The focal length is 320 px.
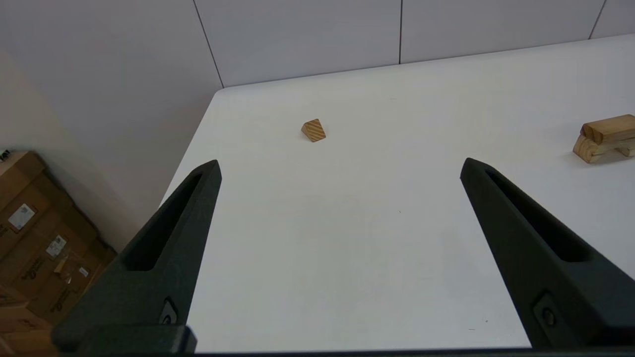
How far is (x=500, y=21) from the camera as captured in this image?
2.124 feet

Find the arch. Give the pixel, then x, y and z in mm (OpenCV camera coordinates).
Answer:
(591,149), at (336, -42, 396)

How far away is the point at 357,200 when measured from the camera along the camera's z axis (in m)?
0.408

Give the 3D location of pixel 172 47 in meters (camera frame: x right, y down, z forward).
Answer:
(-0.305, -0.277, 0.649)

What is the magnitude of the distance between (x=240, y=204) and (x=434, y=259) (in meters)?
0.250

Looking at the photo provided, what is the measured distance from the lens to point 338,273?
1.088ft

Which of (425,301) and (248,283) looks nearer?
(425,301)

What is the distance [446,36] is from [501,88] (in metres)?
0.174

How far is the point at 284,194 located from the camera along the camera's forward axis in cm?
43.2

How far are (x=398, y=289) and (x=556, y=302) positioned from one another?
251 millimetres

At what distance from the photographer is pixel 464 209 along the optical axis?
1.229 feet

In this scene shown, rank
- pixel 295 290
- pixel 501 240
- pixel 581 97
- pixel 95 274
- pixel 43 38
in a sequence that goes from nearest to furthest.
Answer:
pixel 501 240
pixel 295 290
pixel 581 97
pixel 43 38
pixel 95 274

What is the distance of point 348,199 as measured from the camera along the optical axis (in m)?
0.410

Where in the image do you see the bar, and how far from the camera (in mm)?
(608,129), 379 mm

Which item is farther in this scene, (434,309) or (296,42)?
(296,42)

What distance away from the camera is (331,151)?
48.9 cm

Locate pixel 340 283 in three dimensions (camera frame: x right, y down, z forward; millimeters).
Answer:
(18, 102, 322)

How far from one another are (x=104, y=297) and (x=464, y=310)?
296 mm

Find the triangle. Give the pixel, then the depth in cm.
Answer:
[314, 130], 51.6 cm

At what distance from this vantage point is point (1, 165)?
791mm
